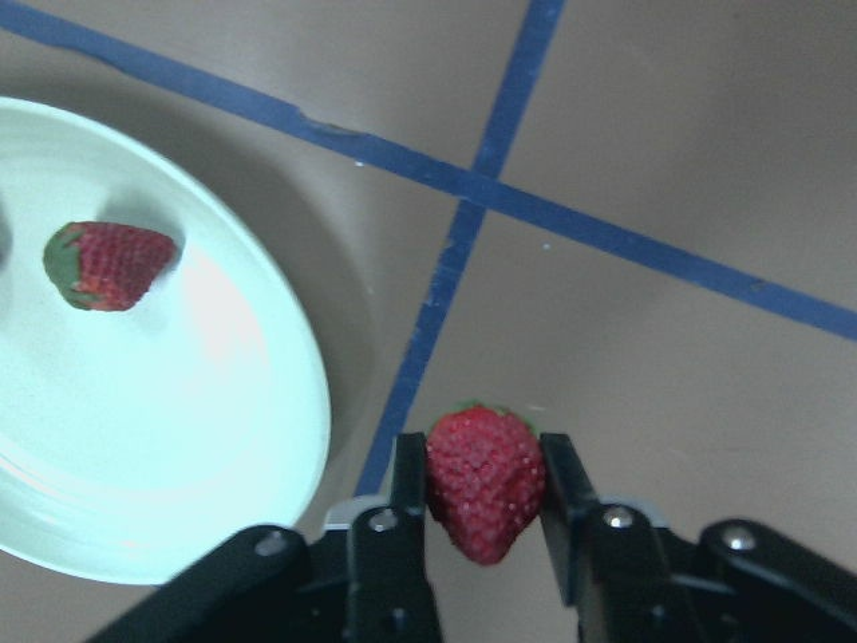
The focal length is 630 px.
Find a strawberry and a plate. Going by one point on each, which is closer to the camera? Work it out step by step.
Strawberry: pixel (484, 454), depth ≈ 14.5 cm
Plate: pixel (165, 422), depth ≈ 25.2 cm
Depths: 14.5 < 25.2
Closer: strawberry
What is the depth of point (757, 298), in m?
0.216
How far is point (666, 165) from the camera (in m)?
0.199
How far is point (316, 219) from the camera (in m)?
0.217
